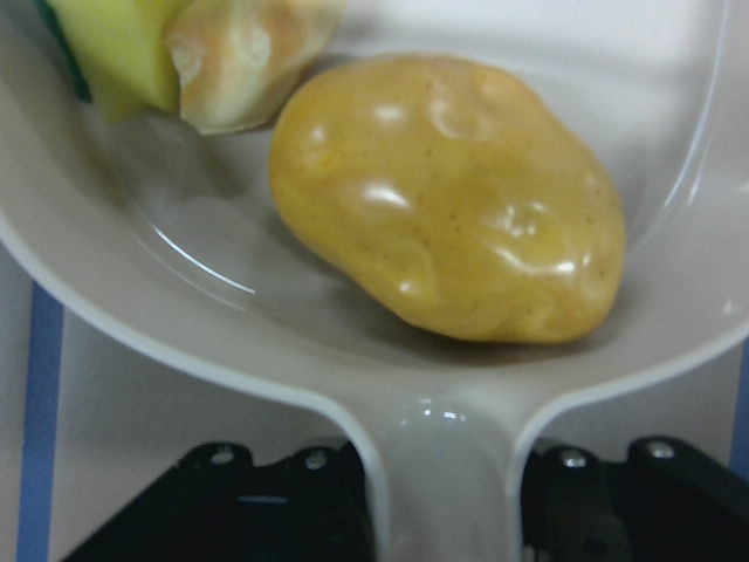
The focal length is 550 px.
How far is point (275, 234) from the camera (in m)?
0.170
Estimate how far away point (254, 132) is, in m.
0.167
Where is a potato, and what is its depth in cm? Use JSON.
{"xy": [425, 172], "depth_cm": 13.4}
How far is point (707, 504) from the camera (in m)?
0.092
